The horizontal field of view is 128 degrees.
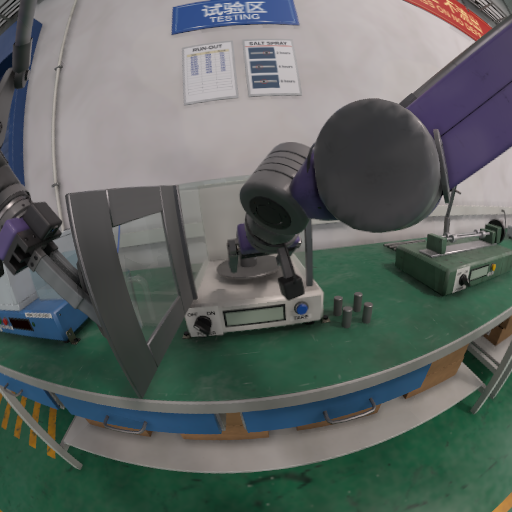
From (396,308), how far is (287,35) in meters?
1.172

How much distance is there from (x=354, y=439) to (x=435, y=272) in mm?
698

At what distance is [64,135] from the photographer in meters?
0.742

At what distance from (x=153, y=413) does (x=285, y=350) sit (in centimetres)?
28.6

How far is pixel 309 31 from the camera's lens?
0.685m

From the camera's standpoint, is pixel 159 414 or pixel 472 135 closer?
pixel 472 135

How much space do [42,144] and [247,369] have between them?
4.667 feet

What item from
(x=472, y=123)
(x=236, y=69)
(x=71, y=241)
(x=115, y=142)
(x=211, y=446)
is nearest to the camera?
(x=472, y=123)

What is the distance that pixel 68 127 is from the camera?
73.3cm

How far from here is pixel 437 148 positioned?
0.088 m

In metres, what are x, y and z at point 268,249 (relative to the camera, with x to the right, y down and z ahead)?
(0.015, -0.008, 0.271)

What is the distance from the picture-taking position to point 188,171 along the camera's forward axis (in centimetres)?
86.7

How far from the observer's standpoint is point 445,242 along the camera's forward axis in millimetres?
499

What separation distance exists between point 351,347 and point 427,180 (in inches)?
14.36

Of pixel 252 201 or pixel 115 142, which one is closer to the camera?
pixel 252 201

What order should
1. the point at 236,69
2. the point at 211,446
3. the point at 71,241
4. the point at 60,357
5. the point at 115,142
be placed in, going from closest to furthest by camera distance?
the point at 60,357
the point at 71,241
the point at 211,446
the point at 236,69
the point at 115,142

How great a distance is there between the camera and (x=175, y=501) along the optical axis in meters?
0.517

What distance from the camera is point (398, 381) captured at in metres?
0.353

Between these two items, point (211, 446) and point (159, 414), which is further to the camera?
point (211, 446)

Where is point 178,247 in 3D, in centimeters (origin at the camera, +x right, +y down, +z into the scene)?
(-13.4, -1.5, 37.9)

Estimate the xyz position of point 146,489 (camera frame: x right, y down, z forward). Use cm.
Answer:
(-49.0, 104.5, 54.8)

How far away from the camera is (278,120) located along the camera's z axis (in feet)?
2.715

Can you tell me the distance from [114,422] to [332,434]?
0.783m
